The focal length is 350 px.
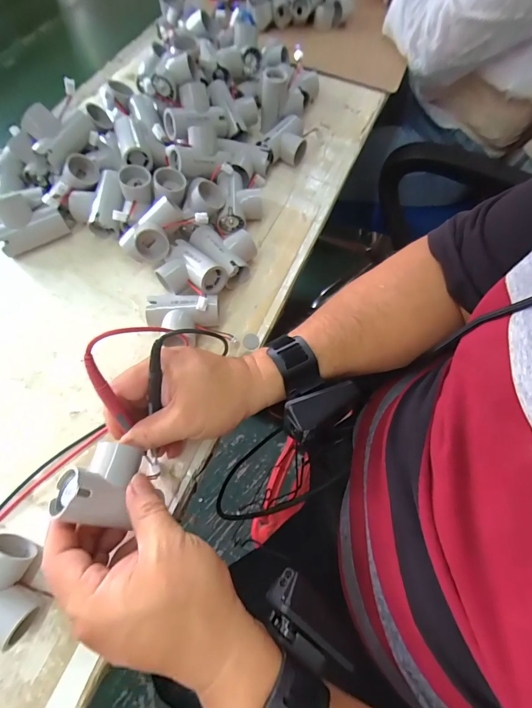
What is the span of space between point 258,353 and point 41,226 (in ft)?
0.990

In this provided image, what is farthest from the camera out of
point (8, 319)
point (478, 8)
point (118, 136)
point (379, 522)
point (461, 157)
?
point (461, 157)

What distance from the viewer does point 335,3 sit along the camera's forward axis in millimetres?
636

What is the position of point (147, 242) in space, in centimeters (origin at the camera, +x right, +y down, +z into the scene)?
(-13.1, -12.4, 38.4)

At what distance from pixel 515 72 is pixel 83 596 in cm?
89.8

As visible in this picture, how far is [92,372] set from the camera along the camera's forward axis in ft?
0.794

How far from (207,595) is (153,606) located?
1.29 inches

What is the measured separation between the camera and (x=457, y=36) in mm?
529

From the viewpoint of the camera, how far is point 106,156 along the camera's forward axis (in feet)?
1.486

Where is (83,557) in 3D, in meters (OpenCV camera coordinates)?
(-0.118, 0.131, 0.224)

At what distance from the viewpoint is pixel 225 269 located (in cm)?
37.6

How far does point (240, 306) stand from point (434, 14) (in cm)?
57.3

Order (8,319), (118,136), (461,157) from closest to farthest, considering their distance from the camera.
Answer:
(8,319), (118,136), (461,157)

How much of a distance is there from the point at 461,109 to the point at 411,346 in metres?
0.676

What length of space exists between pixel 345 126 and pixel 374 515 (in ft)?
1.821

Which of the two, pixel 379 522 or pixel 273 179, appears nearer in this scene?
pixel 379 522

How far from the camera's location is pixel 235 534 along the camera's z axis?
958 mm

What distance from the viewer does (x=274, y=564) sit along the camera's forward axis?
1.438 feet

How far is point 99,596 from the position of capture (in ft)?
0.661

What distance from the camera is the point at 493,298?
26.0cm

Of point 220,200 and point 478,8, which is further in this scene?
point 478,8

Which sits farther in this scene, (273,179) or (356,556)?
(273,179)

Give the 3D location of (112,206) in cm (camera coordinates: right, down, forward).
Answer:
(-18.5, -17.8, 41.6)
